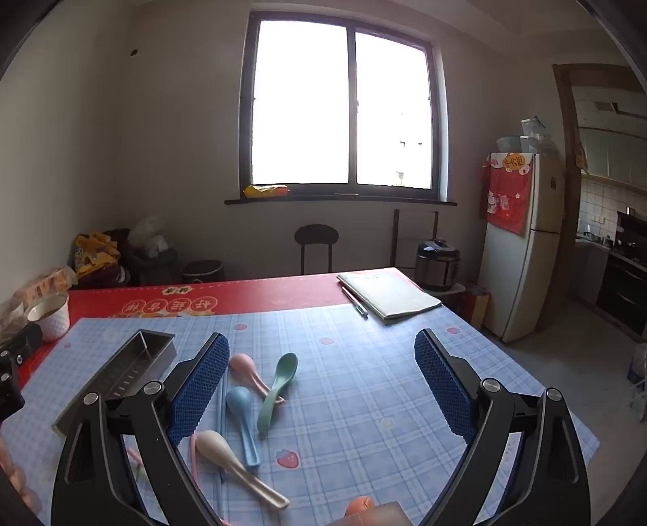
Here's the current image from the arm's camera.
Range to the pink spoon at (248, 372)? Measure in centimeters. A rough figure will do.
35
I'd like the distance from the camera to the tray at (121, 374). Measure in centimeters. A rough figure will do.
31
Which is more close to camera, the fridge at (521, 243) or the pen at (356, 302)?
pen
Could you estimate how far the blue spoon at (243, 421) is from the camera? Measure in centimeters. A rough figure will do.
27
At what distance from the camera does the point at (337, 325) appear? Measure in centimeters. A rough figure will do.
51
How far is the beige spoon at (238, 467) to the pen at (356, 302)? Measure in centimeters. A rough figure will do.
45
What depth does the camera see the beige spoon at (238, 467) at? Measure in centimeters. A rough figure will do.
20
